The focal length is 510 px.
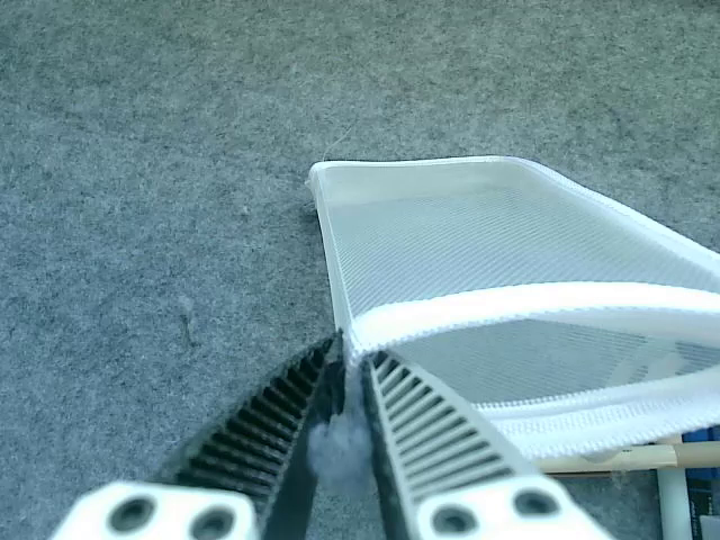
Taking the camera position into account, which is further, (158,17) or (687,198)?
(158,17)

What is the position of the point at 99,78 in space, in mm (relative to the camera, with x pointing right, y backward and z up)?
(-209, -406, 155)

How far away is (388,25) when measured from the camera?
0.397 metres

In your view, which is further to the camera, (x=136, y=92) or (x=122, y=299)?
(x=136, y=92)

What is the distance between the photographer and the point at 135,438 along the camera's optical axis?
0.299m

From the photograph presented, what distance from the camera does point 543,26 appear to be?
1.252ft

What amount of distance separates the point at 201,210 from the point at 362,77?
155mm

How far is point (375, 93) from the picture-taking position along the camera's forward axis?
1.227ft

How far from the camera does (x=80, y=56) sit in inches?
16.39

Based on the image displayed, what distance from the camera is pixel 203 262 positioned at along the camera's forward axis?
0.337m

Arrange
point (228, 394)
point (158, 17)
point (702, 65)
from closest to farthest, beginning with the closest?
point (228, 394) → point (702, 65) → point (158, 17)

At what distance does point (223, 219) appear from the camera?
34.8 centimetres

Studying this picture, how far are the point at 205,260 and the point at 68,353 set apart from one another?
10.2cm

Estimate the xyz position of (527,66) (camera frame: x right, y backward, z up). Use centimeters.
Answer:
(12.0, -37.0, 14.9)

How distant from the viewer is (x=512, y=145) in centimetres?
34.6

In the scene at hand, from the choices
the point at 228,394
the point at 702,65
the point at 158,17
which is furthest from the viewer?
the point at 158,17

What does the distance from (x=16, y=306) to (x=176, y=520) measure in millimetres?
334

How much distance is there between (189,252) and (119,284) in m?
0.049

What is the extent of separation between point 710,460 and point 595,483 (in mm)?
54

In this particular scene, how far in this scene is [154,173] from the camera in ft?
1.206

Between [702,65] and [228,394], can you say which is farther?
[702,65]

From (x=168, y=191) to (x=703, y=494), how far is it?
1.196 feet

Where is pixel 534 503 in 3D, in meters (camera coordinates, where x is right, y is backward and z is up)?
(0.026, -0.077, -0.035)
